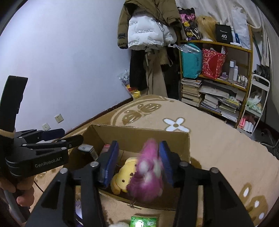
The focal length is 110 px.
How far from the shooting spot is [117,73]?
1.180 meters

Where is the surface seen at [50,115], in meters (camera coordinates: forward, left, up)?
(0.893, 0.976, 0.002)

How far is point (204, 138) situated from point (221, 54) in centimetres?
75.9

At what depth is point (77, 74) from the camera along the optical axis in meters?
0.923

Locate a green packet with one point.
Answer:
[143, 221]

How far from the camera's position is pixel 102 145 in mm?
314

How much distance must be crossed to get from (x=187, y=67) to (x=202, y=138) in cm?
76.1

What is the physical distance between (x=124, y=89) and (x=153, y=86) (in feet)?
1.246

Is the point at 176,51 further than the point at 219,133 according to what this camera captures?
Yes

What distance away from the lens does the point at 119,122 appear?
1.499ft

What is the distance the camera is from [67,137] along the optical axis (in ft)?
0.447

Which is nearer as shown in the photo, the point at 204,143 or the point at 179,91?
the point at 204,143

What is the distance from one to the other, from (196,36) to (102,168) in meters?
1.087

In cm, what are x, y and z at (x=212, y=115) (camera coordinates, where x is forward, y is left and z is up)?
(92.2, -75.6, 0.7)

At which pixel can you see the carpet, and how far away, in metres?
(218, 139), 0.284 metres

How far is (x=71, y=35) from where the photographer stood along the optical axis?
0.686 m

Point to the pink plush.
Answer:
(148,172)

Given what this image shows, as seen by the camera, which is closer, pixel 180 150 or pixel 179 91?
pixel 180 150

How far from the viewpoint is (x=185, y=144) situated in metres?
0.198

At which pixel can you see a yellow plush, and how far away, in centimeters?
(124,174), 21.6 centimeters

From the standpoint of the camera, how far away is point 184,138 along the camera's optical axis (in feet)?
0.659
